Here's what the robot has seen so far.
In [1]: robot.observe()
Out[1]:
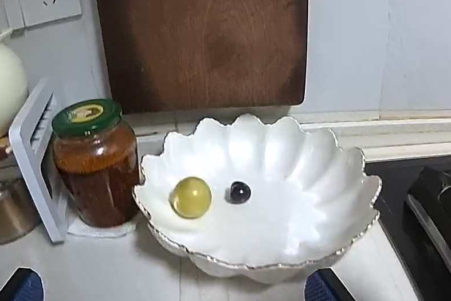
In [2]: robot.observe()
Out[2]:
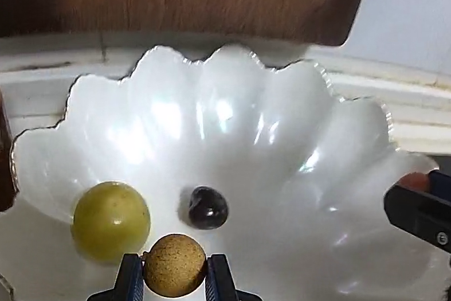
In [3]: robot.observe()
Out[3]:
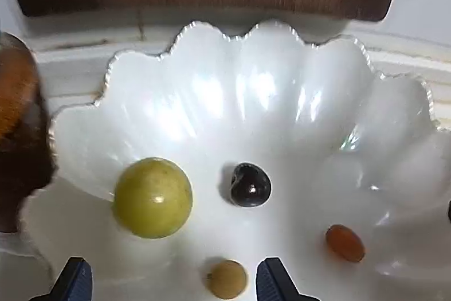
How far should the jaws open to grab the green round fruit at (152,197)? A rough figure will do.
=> 5 cm
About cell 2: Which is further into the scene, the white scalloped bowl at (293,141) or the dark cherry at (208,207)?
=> the white scalloped bowl
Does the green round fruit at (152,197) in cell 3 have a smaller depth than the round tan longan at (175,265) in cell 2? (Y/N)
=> N
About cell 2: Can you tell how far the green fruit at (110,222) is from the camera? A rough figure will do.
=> 20 cm
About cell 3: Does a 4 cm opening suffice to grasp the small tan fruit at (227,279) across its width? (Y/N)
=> Y
